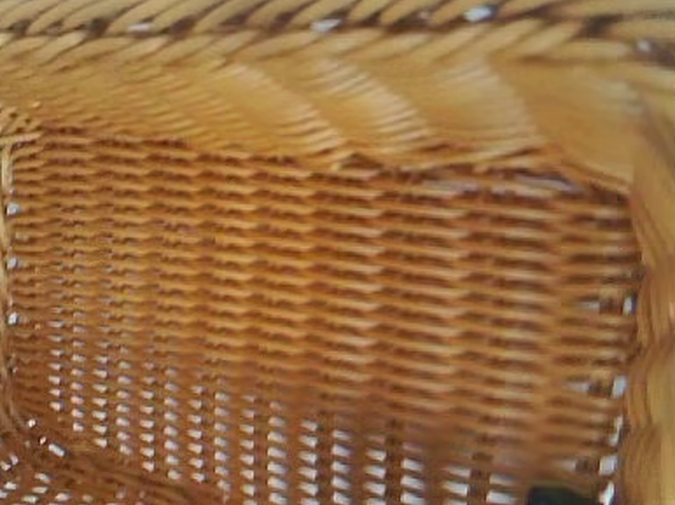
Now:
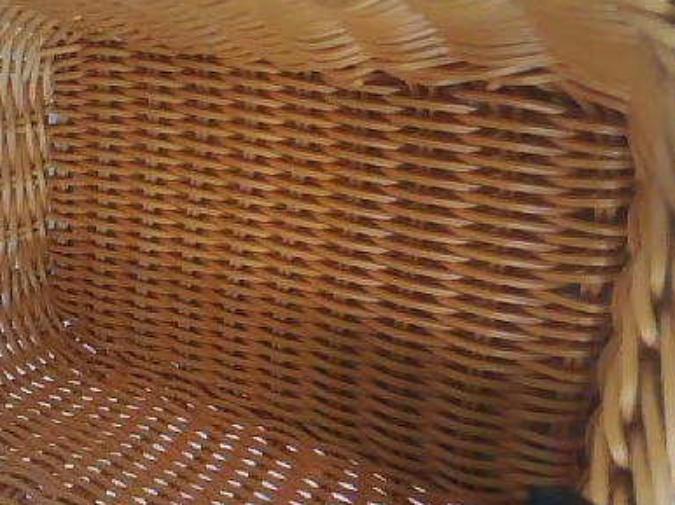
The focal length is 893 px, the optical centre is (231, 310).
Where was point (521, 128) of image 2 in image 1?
[513, 211]
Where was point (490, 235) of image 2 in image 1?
[485, 324]
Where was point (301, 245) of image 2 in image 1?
[282, 337]
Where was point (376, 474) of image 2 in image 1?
out of view
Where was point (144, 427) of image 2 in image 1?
out of view
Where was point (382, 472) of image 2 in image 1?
out of view
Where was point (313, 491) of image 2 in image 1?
out of view
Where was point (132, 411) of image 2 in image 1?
out of view
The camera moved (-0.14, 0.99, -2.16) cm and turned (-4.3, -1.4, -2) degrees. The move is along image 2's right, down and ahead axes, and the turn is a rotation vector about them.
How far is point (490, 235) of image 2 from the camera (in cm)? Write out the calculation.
Match in image 1: (485, 324)
Lens distortion: small
Without the rotation = (485, 324) rotated by (4.3, 1.4, 2) degrees = (510, 266)
Disparity in y = 266 − 235 = 31 px
Pixels from centre = 266 − 310 = -44 px
Depth = (focal length × move down − pixels from centre × move ahead) ÷ disparity = (893 × 0.99 − (-44) × (-2.16)) ÷ 31 = (884.07 − 95.04) ÷ 31 = 789.03 ÷ 31 = 25.5 cm
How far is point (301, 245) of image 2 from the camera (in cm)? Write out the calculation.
Match in image 1: (282, 337)
Lens distortion: small
Without the rotation = (282, 337) rotated by (4.3, 1.4, 2) degrees = (304, 272)
Disparity in y = 272 − 245 = 27 px
Pixels from centre = 272 − 310 = -38 px
Depth = (focal length × move down − pixels from centre × move ahead) ÷ disparity = (893 × 0.99 − (-38) × (-2.16)) ÷ 27 = (884.07 − 82.08) ÷ 27 = 801.99 ÷ 27 = 29.7 cm
